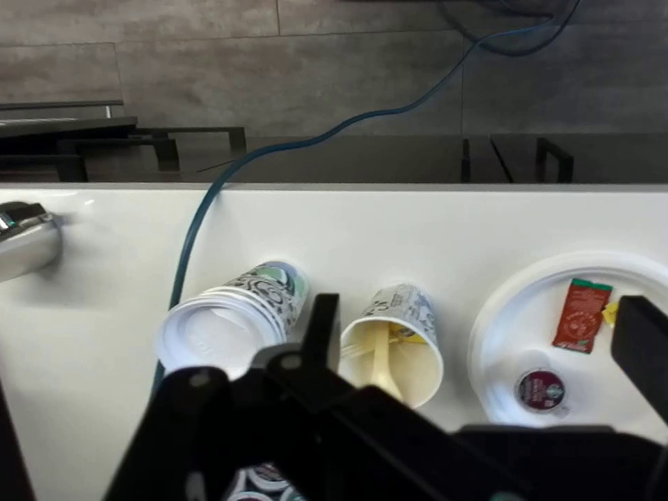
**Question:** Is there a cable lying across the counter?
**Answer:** Yes, a cable runs across the counter.

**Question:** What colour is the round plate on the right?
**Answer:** The plate is white.

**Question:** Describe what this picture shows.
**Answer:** A gripper reaches over a white counter holding paper cups, lids, plastic utensils, coffee pods and a plate with a sauce packet, with a cable running across it and a grey floor beyond.

**Question:** From this vantage point, how far off is the red packet located at x=583, y=316, in cm? Return JSON.
**Answer:** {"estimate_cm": 45.4}

